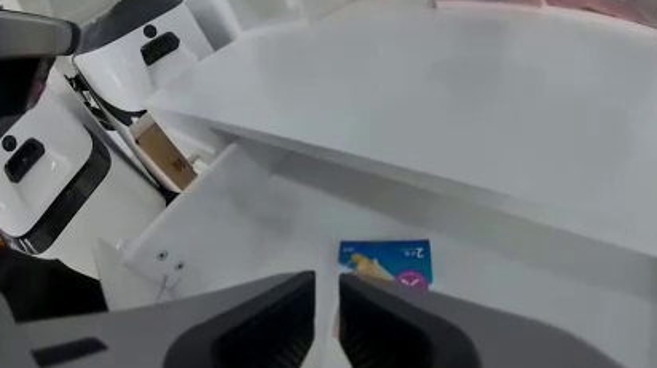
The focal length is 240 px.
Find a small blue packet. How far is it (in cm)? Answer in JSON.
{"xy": [386, 263], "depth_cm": 21.2}
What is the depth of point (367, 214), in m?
0.268
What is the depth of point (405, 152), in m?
0.160
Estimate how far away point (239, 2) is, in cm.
62.6
